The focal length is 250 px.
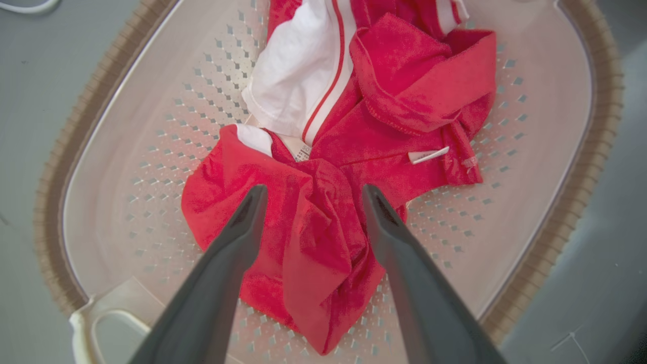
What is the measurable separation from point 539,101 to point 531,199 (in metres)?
0.06

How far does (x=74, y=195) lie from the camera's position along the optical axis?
13.5cm

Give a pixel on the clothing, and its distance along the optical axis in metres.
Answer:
(384, 136), 0.185 metres

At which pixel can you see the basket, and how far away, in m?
(551,126), 0.135 m

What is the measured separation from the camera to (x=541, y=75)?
143mm

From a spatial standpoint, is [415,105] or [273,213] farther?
[273,213]

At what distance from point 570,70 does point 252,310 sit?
25.4 cm

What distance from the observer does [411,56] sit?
0.518ft

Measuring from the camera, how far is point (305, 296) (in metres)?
0.15

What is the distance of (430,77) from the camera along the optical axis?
15.1cm

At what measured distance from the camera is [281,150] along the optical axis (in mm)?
229

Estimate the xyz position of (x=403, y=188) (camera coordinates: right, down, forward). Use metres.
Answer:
(0.063, 0.011, 0.193)

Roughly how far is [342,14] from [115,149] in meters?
0.17

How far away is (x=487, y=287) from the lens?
122 millimetres

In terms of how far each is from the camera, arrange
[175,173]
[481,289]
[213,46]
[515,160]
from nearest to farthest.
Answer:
[481,289] → [515,160] → [213,46] → [175,173]

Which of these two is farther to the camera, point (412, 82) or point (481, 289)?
point (412, 82)

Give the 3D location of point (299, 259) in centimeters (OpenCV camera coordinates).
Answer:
(-1.3, 5.0, 14.6)

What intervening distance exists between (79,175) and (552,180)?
25.7cm

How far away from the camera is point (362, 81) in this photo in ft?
0.53
